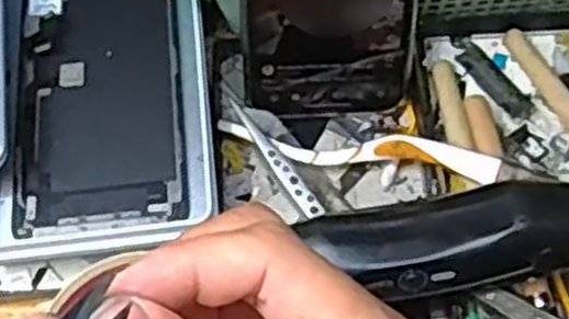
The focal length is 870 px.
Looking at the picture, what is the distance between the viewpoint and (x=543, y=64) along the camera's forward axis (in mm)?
421

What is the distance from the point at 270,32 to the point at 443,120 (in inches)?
3.70

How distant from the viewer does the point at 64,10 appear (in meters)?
0.421

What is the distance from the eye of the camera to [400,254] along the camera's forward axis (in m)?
0.341

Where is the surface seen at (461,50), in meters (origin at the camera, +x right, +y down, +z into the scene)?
(0.089, -0.054, 0.433)

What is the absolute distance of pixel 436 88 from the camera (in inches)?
16.36

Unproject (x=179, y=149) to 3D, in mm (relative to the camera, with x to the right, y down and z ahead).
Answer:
(-46, -4, 383)

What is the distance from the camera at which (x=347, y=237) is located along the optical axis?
34.7 centimetres

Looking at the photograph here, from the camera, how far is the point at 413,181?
40.3 cm

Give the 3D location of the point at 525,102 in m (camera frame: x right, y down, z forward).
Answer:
(0.116, -0.028, 0.419)

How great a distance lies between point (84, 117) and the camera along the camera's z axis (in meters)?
0.395

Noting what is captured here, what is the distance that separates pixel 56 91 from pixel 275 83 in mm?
101

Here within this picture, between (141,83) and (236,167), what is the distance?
0.195ft

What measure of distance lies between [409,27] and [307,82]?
0.178 ft

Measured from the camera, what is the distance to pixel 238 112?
401mm

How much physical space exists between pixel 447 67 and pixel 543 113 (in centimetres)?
5.0

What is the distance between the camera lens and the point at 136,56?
0.407 m

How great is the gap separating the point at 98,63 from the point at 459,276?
0.191m
